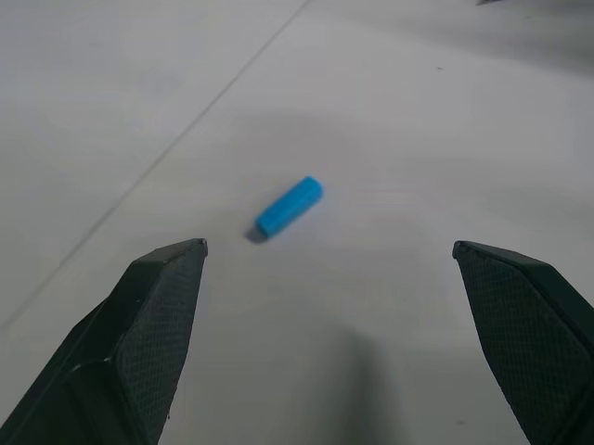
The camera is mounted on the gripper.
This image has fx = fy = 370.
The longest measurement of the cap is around 3.3 cm.
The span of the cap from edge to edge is 1.2 cm.
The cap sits 15.4 cm from the camera.
